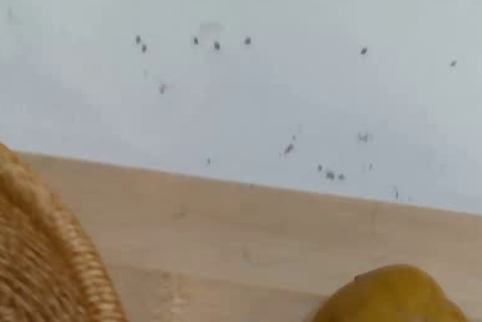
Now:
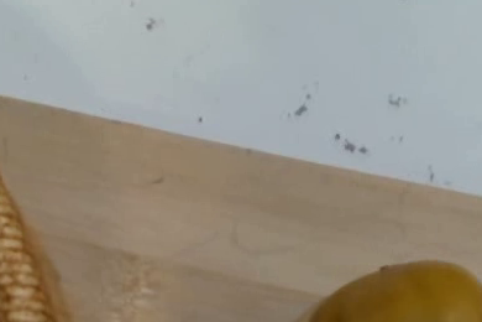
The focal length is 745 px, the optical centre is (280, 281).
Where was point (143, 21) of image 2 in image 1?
[157, 86]
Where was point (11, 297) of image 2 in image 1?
[100, 310]
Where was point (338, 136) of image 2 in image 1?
[320, 168]
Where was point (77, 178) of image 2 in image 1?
[116, 216]
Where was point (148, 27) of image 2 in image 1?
[161, 91]
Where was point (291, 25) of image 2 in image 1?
[275, 79]
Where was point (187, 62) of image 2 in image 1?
[194, 115]
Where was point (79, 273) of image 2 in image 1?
[125, 290]
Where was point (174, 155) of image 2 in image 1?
[192, 192]
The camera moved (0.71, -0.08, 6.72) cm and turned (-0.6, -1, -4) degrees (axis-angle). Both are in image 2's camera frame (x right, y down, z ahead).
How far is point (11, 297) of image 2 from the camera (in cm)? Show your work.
In image 1: (100, 310)
Lens distortion: small
Without the rotation = (100, 310) rotated by (0.6, 1, 4) degrees = (112, 290)
Shift in x = 112 - 11 = 101 px
Pixels from centre = 112 - 280 = -168 px
Depth = (focal length * move right - pixels from centre * move ahead) / shift = (745 * 0.71 - (-168) * 6.72) / 101 = (528.95 - (-1128.96)) / 101 = 1657.91 / 101 = 16.4 cm
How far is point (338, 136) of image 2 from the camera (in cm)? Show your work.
In image 1: (320, 168)
Lens distortion: small
Without the rotation = (320, 168) rotated by (0.6, 1, 4) degrees = (341, 163)
Shift in y = 163 - 136 = 27 px
Pixels from centre = 163 - 281 = -118 px
Depth = (focal length * move down - pixels from centre * move ahead) / shift = (745 * (-0.08) - (-118) * 6.72) / 27 = (-59.6 - (-792.96)) / 27 = 733.36 / 27 = 27.2 cm
